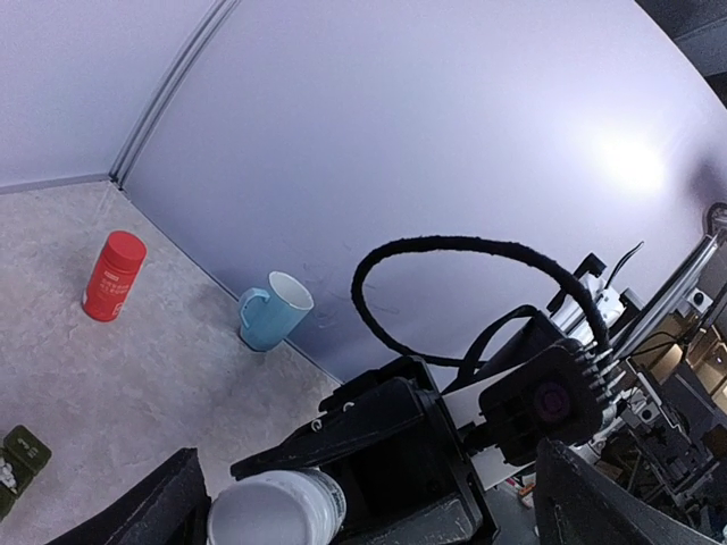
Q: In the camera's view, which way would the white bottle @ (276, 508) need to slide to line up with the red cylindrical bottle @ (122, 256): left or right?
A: left
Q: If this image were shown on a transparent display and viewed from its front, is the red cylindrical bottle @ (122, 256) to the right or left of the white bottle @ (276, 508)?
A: left
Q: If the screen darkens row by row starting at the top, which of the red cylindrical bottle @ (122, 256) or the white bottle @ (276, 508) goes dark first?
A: the red cylindrical bottle
